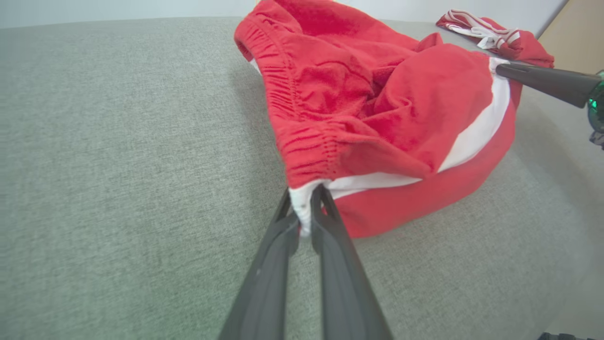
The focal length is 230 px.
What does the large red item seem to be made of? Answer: It seems to be made of soft fabric.
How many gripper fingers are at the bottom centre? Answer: There are two gripper fingers at the bottom centre.
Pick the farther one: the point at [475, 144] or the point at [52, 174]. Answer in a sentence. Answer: The point at [475, 144] is the farther one.
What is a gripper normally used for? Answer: Grasping and holding objects.
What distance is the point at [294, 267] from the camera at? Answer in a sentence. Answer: The depth is 4.9 inches.
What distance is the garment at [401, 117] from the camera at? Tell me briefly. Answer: Depth: 5.9 inches.
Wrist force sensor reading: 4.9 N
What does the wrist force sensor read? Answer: 4.9 N
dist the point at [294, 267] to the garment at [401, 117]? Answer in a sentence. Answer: That's roughly 4.5 inches.
